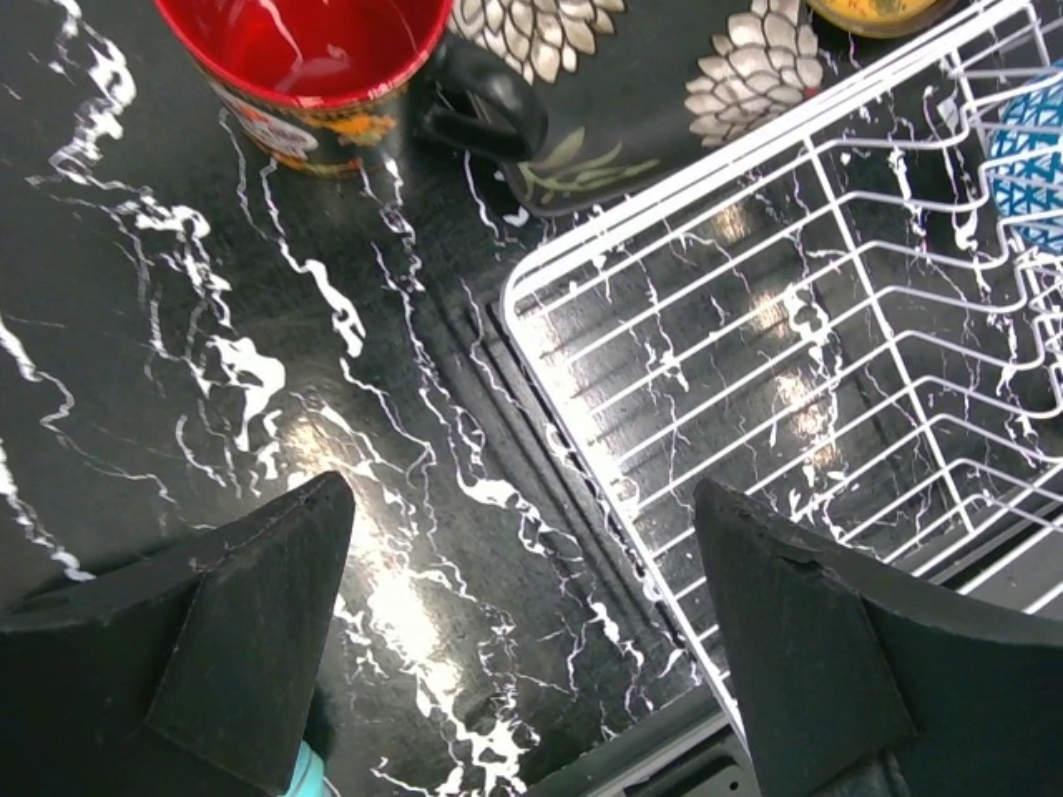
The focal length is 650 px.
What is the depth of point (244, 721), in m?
0.09
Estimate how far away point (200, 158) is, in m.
0.31
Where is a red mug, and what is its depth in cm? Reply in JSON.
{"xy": [329, 82], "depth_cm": 31.8}
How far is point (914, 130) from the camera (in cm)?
39.7
